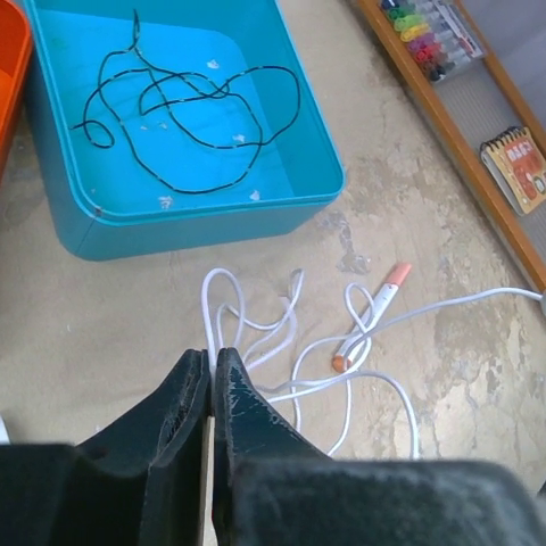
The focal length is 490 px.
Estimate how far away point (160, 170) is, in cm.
33.5
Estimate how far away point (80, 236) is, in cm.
26.7
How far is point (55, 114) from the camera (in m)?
0.254
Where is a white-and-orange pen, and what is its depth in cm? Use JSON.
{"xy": [383, 296], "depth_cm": 39.1}
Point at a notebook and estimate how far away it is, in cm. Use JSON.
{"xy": [511, 156], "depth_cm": 51.8}
